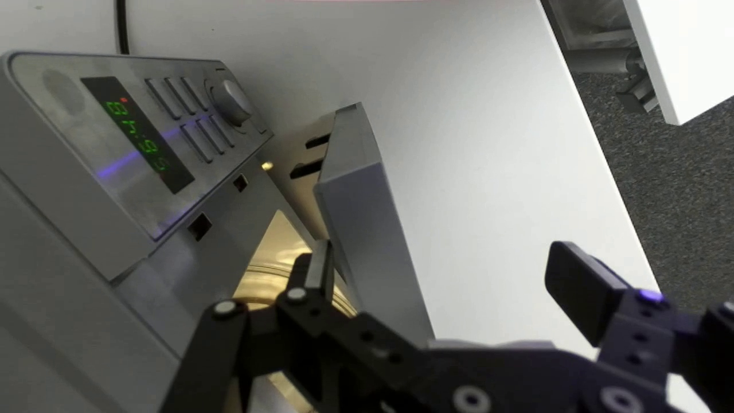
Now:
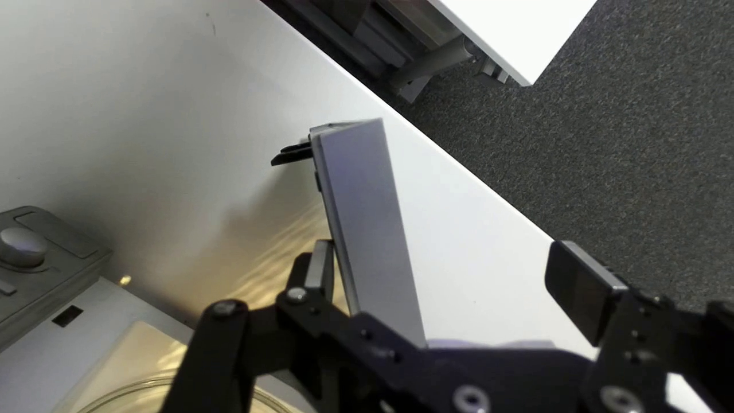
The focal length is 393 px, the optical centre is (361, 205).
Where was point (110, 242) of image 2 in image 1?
[269, 125]
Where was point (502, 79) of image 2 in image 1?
[648, 107]
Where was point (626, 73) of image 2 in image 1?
[713, 141]
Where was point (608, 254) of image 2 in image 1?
hidden
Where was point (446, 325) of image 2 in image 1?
[523, 318]
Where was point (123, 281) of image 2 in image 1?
[266, 166]
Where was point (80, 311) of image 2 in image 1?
[247, 182]
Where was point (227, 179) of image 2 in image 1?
[401, 108]
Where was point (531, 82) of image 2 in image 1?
[679, 122]
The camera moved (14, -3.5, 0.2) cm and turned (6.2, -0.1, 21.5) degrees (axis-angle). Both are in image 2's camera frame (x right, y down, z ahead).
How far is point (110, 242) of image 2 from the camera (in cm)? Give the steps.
In image 1: (269, 125)
Lens distortion: small
Corrected for the turn = (269, 125) rotated by (-6.2, 0.1, -21.5) degrees = (256, 206)
Shift in x = 256 - 110 = 146 px
Pixels from centre = 256 - 361 = -105 px
Depth = (focal length * move right - pixels from centre * move ahead) / shift = (393 * 14 - (-105) * 0.2) / 146 = (5502 - (-21)) / 146 = 5523 / 146 = 37.8 cm
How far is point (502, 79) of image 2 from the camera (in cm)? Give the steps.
In image 1: (648, 107)
Lens distortion: small
Corrected for the turn = (648, 107) rotated by (-6.2, 0.1, -21.5) degrees = (593, 56)
Shift in x = 593 - 502 = 91 px
Pixels from centre = 593 - 361 = 232 px
Depth = (focal length * move right - pixels from centre * move ahead) / shift = (393 * 14 - 232 * 0.2) / 91 = (5502 - 46.4) / 91 = 5455.6 / 91 = 60.0 cm
